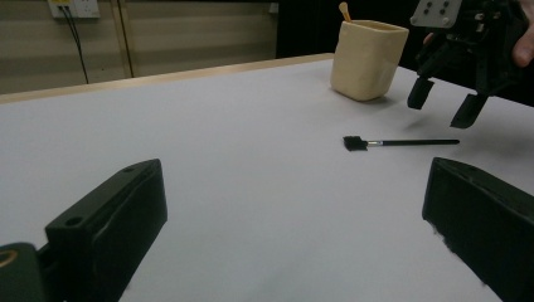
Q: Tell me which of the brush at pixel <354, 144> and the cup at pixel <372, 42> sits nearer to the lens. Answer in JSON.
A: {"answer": "brush"}
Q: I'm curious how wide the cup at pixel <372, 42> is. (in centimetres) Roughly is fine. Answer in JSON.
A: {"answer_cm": 10}
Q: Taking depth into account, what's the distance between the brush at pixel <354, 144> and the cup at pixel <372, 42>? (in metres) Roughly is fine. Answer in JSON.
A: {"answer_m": 0.17}
